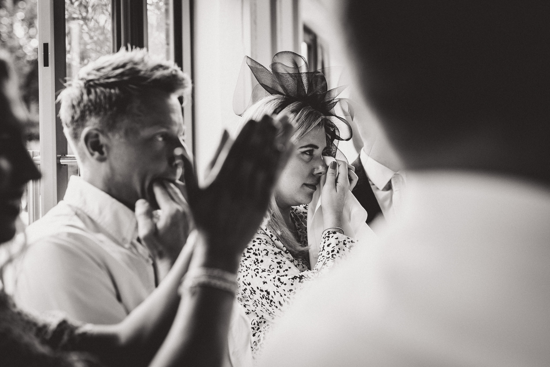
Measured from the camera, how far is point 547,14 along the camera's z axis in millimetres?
409

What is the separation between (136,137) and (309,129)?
1066mm

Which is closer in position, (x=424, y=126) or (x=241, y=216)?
(x=424, y=126)

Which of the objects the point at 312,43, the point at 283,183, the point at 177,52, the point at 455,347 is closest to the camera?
the point at 455,347

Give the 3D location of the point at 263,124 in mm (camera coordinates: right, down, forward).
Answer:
(-14, -73, 604)

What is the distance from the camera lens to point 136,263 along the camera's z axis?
89 centimetres

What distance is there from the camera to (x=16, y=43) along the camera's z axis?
182 cm

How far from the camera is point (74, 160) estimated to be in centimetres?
164

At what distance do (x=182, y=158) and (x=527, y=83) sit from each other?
0.45 m

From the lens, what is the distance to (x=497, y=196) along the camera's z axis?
0.42m

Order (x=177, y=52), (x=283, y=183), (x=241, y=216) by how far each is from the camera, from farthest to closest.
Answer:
(x=177, y=52) → (x=283, y=183) → (x=241, y=216)

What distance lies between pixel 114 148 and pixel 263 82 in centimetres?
103

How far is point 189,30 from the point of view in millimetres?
2500

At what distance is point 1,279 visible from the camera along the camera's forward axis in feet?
2.33

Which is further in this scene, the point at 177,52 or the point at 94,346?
the point at 177,52

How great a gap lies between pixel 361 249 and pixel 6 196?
0.43 m

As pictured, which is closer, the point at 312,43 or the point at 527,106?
the point at 527,106

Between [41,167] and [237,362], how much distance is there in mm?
1049

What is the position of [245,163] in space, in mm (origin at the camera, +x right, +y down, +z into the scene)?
(-35, -24, 589)

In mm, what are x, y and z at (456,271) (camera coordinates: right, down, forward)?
(149, 72, 402)

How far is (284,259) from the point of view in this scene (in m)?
1.67

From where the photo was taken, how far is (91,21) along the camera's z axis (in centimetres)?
188

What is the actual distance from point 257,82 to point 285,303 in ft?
2.97
